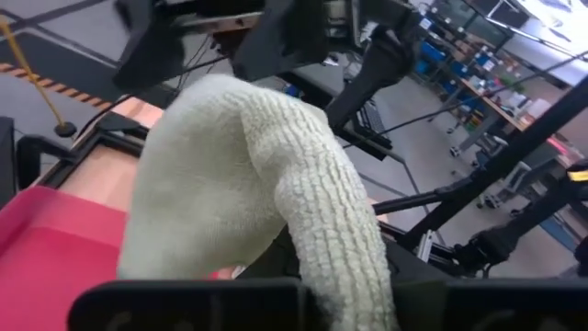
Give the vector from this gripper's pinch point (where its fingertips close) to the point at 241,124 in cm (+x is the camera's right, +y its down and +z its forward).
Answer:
(-2.8, -3.4, -1.1)

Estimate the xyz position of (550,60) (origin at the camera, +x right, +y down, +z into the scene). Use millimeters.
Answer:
(3584, -1519, 4142)

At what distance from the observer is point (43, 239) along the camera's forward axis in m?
0.39

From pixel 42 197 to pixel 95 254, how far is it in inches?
3.85

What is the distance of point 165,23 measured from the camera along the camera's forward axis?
21.2 cm

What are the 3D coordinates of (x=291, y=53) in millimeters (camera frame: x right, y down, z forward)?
(-3, -72, 186)

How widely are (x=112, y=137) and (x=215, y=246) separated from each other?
53.1 cm

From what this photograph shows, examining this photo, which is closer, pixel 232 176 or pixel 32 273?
pixel 232 176

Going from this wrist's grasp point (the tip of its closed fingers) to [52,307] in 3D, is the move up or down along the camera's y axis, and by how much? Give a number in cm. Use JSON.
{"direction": "down", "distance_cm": 14.2}

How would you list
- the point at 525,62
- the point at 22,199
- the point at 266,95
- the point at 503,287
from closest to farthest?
the point at 503,287 < the point at 266,95 < the point at 22,199 < the point at 525,62

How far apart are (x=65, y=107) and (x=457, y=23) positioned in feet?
17.24

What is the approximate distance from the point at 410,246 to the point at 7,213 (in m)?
0.75

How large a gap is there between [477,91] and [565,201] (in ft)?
15.74

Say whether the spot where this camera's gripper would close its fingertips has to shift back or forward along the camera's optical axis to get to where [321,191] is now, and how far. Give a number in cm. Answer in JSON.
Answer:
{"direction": "back", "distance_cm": 4.3}

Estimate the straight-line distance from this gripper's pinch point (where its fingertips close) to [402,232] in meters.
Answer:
0.74

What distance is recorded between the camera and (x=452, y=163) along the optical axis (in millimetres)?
4422

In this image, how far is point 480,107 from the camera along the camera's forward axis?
4800 millimetres

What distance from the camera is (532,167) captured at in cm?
334.1

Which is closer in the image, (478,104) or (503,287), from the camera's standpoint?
(503,287)

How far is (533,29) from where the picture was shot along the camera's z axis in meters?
4.22

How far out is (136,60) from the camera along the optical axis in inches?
7.19

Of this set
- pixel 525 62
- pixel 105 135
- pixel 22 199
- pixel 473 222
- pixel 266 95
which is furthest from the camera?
pixel 525 62

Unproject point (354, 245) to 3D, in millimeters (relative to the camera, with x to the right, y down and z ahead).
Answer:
(11, 15, 58)

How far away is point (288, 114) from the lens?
0.09 metres

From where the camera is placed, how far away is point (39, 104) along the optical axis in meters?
1.56

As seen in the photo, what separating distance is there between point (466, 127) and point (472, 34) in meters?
1.47
